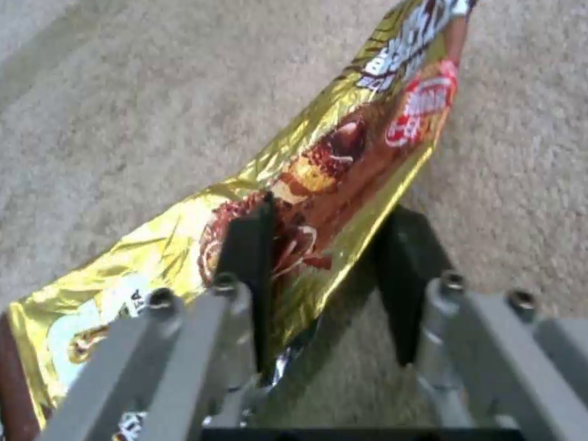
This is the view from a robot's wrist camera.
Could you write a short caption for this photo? A robotic gripper reaches for a shiny gold and brown snack wrapper on a rough grey surface.
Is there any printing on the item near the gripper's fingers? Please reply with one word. Yes
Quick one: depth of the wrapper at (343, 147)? 12.4cm
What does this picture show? It shows a crumpled gold and brown food wrapper lying on a speckled grey surface, with the grey and black fingers of a gripper in front of it.
